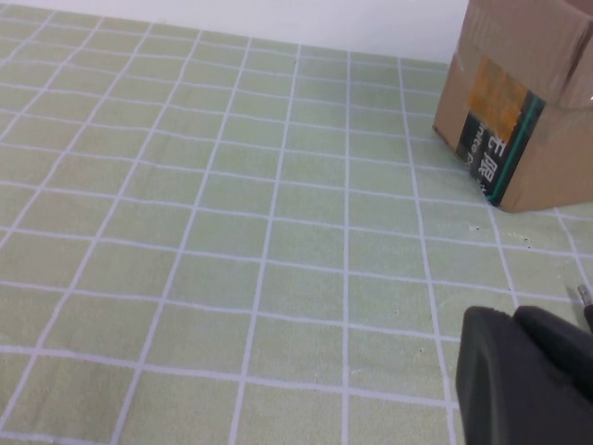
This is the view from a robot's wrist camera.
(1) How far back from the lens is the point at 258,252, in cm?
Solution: 32.7 centimeters
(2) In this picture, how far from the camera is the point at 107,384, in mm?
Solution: 253 millimeters
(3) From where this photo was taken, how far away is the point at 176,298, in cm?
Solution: 29.5 centimeters
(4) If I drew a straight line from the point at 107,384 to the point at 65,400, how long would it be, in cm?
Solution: 1.8 centimeters
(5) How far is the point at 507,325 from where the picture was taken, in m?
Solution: 0.100 meters
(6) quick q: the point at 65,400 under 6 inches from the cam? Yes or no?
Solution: no
